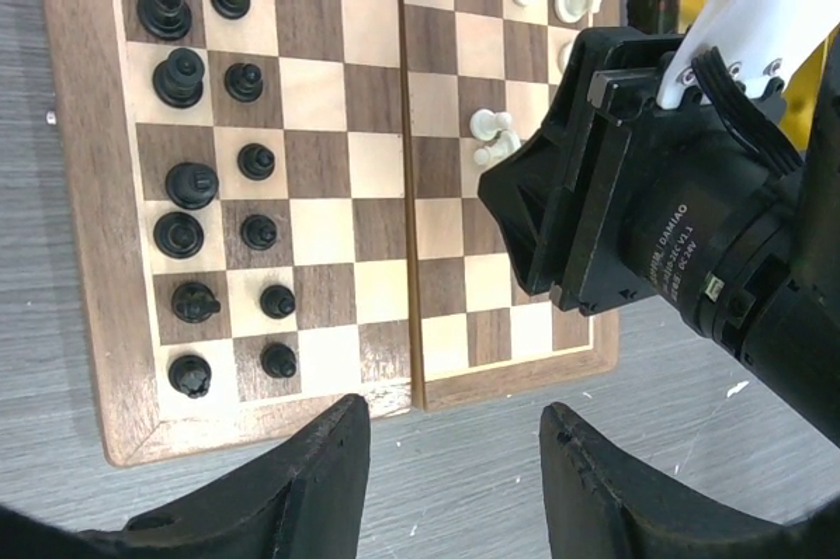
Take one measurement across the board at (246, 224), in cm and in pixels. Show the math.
Real span ≈ 14.2 cm
Endpoints: (77, 233), (405, 216)
Apparent span = sqrt((405 - 77)^2 + (233 - 216)^2) = 328 px
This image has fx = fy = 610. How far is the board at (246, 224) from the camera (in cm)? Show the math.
Depth = focal length * real span / apparent span = 610 * 14.2 / 328 = 26.4 cm
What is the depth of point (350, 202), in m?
0.291
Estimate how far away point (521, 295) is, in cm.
34.9
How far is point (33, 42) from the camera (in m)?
0.241
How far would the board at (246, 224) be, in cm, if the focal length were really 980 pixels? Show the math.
Depth = focal length * real span / apparent span = 980 * 14.2 / 328 = 42.4 cm
